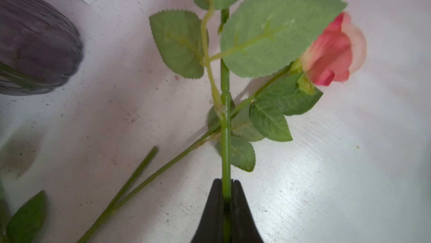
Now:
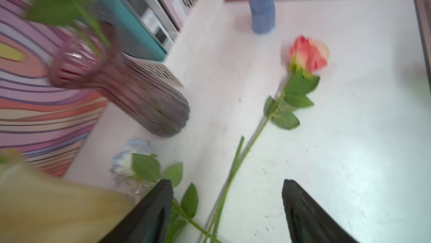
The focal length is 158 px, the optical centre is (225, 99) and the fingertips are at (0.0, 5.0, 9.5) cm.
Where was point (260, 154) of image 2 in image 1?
[172, 188]
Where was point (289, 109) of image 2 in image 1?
[248, 133]
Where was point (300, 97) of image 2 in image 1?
[276, 118]
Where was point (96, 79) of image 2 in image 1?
out of view
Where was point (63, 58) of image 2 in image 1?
out of view
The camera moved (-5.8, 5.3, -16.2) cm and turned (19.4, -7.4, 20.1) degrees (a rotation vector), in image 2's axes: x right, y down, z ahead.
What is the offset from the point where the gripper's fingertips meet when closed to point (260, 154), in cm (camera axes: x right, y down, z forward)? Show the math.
In image 1: (172, 188)
Lens distortion: small
Without the rotation = (172, 188) rotated by (-19.4, 7.4, -20.1) degrees = (235, 290)
Parallax in y = 290 − 154 = 136 px
Pixels from centre = 290 − 99 = 191 px
Depth = (focal length × move down − pixels from centre × move ahead) / parallax = (158 × 5.3 − 191 × (-16.2)) / 136 = (837.4 − (-3094.2)) / 136 = 3931.6 / 136 = 28.9 cm
Right of the camera ≈ 6.3 cm
Down from the camera ≈ 9.4 cm
From the fingertips = (right, down, depth) − fingertips = (6.3, 9.4, 28.9) − (0.0, 5.0, 9.5) = (6.3, 4.4, 19.4) cm
Would closing now pinch that exact spot? no
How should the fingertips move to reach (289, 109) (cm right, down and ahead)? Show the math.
In image 1: (248, 133)
Lens distortion: small
Without the rotation = (248, 133) rotated by (-19.4, 7.4, -20.1) degrees = (296, 181)
Parallax in y = 181 − 109 = 72 px
Pixels from centre = 181 − 99 = 82 px
Depth = (focal length × move down − pixels from centre × move ahead) / parallax = (158 × 5.3 − 82 × (-16.2)) / 72 = (837.4 − (-1328.4)) / 72 = 2165.8 / 72 = 30.1 cm
Right of the camera ≈ 12.2 cm
Down from the camera ≈ 1.7 cm
From the fingertips = (right, down, depth) − fingertips = (12.2, 1.7, 30.1) − (0.0, 5.0, 9.5) = (12.2, -3.3, 20.6) cm
Would closing now pinch that exact spot? no
